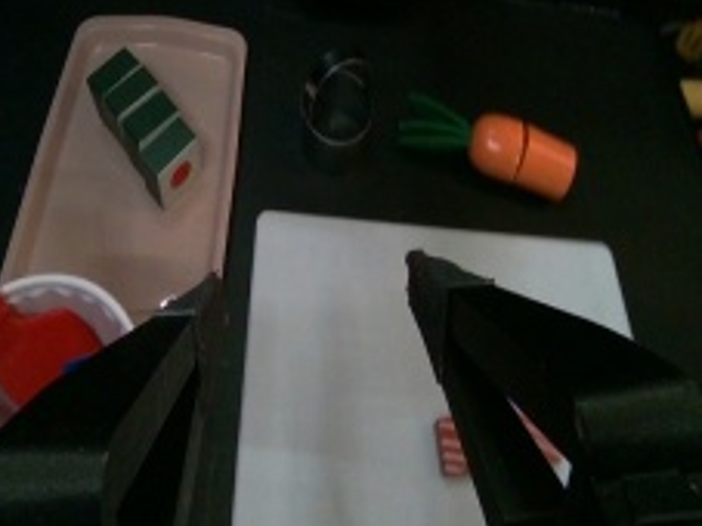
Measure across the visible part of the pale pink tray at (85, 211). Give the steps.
Actual span ≈ 14.5 cm
Edges: (45, 133), (229, 188)
Span in the image = √((229 − 45)² + (188 − 133)²) = 192 px
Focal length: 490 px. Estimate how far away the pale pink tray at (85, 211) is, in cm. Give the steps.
Depth = focal length × actual span ÷ span in the image = 490 × 14.5 ÷ 192 = 37.0 cm
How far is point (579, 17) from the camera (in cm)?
47.7
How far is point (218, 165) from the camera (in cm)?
37.5
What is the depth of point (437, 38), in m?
0.45
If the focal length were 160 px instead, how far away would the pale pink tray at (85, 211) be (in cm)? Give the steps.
Depth = focal length × actual span ÷ span in the image = 160 × 14.5 ÷ 192 = 12.1 cm
